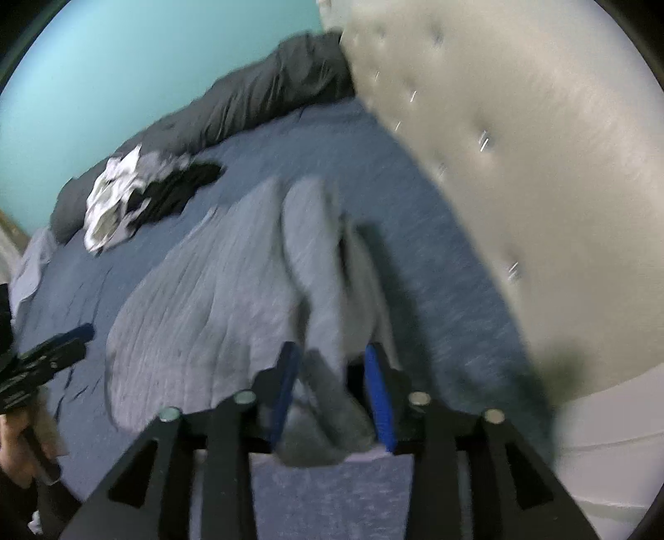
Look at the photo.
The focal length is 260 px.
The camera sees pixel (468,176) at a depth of 0.263 meters.
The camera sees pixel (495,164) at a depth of 0.200 meters.
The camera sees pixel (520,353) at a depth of 0.207 meters.
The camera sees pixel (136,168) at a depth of 0.725 meters.
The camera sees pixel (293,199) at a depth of 0.247 meters.
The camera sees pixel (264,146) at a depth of 0.654 meters.
